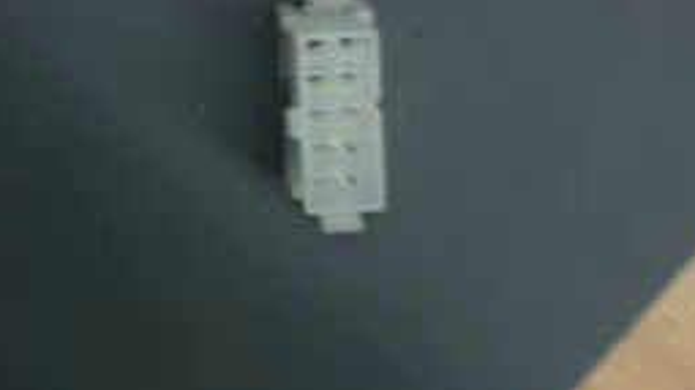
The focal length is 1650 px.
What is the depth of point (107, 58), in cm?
22.1
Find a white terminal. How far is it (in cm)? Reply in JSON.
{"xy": [333, 110], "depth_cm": 20.4}
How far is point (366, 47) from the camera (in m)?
0.203
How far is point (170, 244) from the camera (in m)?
0.228
